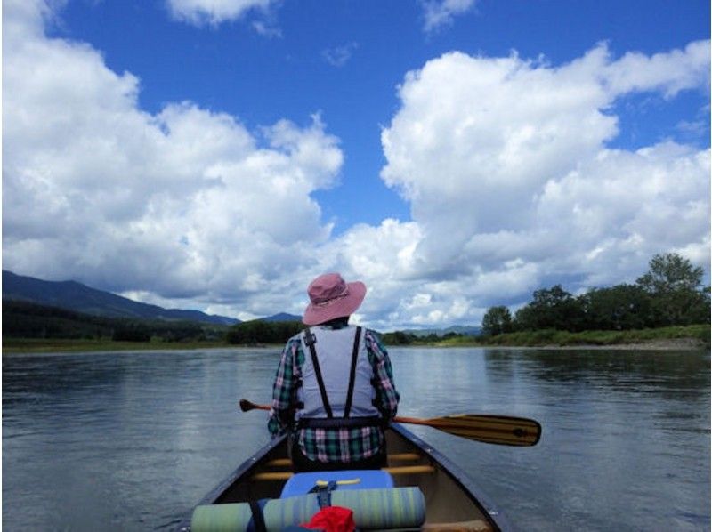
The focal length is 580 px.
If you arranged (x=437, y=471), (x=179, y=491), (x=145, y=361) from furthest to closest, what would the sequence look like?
1. (x=145, y=361)
2. (x=179, y=491)
3. (x=437, y=471)

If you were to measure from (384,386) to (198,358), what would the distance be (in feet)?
239

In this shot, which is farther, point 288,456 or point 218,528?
point 288,456

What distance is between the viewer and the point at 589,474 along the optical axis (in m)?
10.8

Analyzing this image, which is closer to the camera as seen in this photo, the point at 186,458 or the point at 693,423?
the point at 186,458

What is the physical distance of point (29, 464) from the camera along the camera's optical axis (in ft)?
40.5

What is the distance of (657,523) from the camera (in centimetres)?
821

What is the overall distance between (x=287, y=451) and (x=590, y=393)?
1876cm

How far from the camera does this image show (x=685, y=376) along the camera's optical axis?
2900 centimetres

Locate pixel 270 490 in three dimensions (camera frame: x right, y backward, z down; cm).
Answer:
(-92, -624, 241)

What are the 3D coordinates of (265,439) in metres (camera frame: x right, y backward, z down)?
(-2.34, -15.09, 4.49)

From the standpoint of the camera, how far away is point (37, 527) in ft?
27.9

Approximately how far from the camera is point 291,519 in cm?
343

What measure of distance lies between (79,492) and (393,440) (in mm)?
5792

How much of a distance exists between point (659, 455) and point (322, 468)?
9992mm

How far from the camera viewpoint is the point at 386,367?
4906mm

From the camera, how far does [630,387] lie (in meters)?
24.8

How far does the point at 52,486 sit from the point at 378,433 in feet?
27.9

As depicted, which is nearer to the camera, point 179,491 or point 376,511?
point 376,511

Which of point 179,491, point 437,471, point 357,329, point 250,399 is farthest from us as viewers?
point 250,399

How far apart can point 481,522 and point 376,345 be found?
1580 mm

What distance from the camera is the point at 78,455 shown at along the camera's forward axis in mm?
13086

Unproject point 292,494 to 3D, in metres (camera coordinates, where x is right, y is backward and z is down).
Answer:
(-0.46, -4.18, 1.64)
